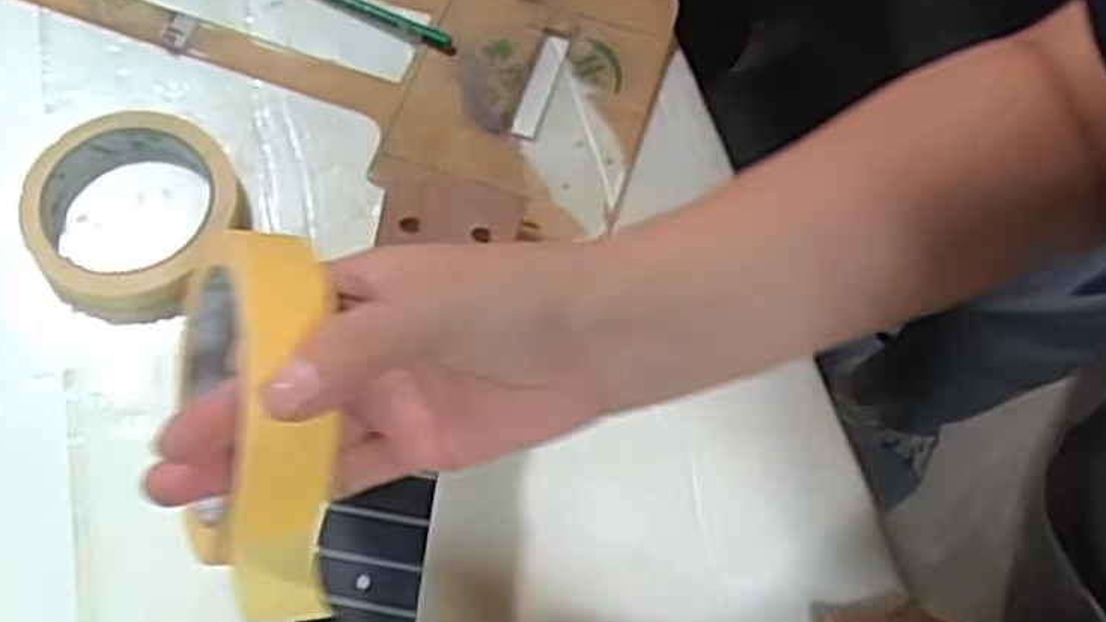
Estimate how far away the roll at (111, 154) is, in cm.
47.4
